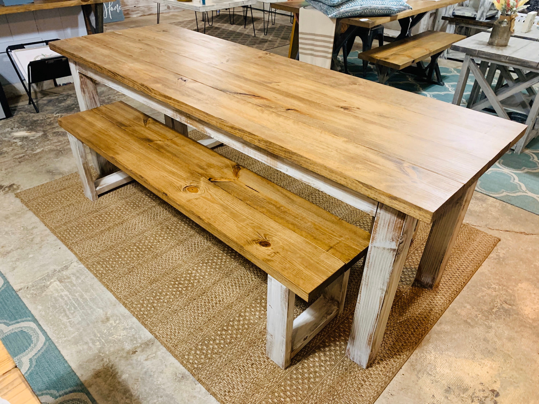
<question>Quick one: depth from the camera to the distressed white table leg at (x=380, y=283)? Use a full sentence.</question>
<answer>The distressed white table leg at (x=380, y=283) sits 205.0 cm from the camera.</answer>
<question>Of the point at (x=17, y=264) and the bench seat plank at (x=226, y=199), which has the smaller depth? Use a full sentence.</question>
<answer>Of the point at (x=17, y=264) and the bench seat plank at (x=226, y=199), nearest the camera position is the bench seat plank at (x=226, y=199).</answer>
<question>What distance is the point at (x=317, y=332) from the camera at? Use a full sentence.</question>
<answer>The depth of the point at (x=317, y=332) is 240.3 cm.</answer>
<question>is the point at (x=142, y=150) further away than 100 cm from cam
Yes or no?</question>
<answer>yes</answer>
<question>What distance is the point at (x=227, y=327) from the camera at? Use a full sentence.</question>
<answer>From the lens, the point at (x=227, y=327) is about 247.4 cm away.</answer>
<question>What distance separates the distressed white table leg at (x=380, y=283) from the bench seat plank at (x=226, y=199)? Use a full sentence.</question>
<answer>distance from the distressed white table leg at (x=380, y=283) to the bench seat plank at (x=226, y=199) is roughly 72.8 cm</answer>
